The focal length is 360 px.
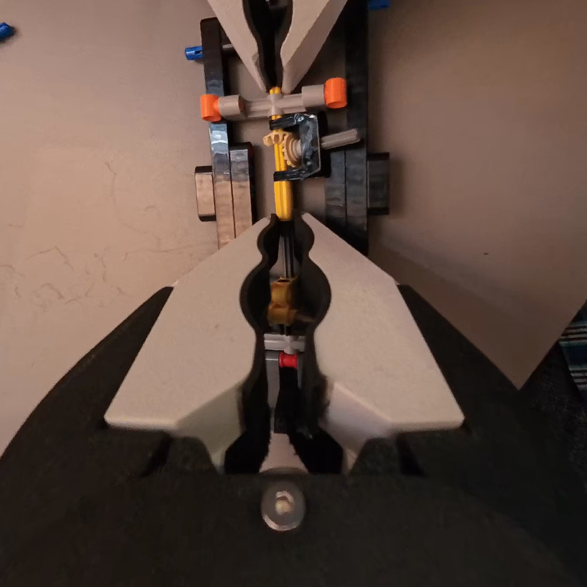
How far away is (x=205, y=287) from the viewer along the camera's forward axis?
0.093m

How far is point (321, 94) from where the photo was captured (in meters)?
0.123

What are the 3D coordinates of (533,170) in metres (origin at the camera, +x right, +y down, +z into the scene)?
(0.092, -0.048, 0.137)

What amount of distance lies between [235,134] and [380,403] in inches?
4.83

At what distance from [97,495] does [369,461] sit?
0.135ft

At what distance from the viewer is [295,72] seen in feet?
0.397

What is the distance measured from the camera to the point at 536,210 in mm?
141

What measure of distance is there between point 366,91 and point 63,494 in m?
0.142

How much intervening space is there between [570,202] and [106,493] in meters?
0.169

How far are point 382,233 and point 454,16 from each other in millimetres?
85

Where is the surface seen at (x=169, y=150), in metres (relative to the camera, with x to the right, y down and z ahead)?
(-0.054, -0.063, 0.152)

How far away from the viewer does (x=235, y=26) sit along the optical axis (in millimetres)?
105

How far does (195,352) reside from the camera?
78 mm

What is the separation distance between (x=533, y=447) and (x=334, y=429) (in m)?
0.033

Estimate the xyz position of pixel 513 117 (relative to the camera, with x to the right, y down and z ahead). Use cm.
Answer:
(8.3, -6.8, 13.3)

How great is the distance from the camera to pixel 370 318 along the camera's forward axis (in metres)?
0.085

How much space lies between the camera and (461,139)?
5.40 inches

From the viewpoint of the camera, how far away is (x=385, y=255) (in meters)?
0.152
